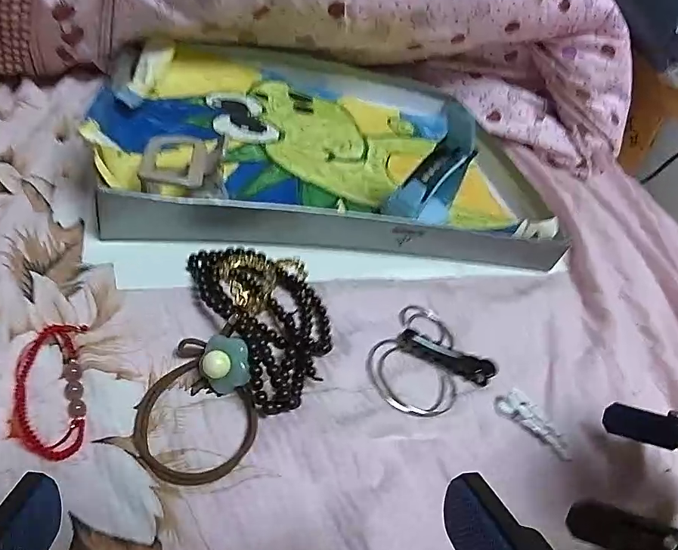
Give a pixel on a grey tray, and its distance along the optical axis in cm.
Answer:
(322, 226), 26.8 cm

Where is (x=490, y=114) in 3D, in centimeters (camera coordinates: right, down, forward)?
(19.0, -19.9, 52.7)

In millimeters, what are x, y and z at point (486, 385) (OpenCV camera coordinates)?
(85, 59, 248)

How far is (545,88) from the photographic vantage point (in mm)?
545

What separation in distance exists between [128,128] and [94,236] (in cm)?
11.1

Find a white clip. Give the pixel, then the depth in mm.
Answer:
[534,415], 243 mm

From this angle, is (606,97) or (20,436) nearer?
(20,436)

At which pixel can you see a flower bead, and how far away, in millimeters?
[224, 364], 186 millimeters

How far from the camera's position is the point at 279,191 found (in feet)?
1.023

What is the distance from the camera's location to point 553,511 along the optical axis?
200 millimetres

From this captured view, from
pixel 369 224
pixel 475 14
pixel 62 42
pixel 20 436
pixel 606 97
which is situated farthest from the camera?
pixel 606 97

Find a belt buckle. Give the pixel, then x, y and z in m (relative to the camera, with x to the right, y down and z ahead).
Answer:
(182,169), at (-0.084, -0.061, 0.244)

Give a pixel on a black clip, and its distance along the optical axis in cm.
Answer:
[451, 357], 25.0 cm

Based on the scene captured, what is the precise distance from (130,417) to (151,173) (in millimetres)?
131

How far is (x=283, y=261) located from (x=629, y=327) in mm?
296

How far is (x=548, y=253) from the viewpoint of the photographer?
0.344 metres

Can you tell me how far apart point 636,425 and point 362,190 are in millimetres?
249

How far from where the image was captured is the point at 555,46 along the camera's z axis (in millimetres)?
480

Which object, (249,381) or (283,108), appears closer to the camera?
(249,381)

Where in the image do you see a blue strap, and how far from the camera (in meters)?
(435, 177), 0.303 meters

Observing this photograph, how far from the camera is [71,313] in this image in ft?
0.624

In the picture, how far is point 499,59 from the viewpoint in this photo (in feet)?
1.728

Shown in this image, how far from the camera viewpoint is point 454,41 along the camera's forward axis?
426 millimetres
